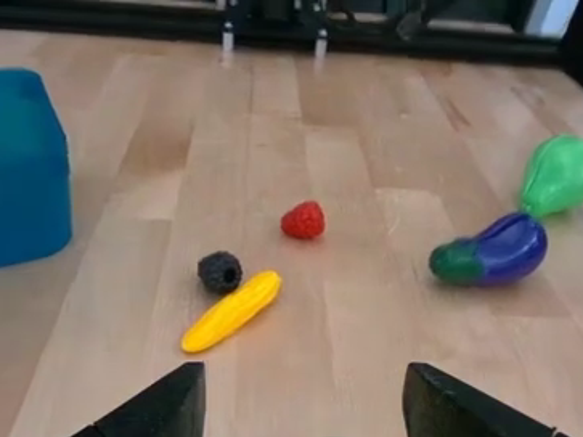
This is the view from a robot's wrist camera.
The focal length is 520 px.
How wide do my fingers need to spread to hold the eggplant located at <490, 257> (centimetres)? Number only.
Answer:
3.2
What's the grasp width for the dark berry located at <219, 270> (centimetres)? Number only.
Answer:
2.2
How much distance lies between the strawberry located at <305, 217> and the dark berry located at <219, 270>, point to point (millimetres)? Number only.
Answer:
75
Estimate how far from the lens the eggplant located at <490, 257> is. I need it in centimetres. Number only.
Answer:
28.7
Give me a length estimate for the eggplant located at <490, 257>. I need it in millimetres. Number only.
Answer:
65
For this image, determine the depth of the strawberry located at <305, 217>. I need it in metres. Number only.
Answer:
0.319
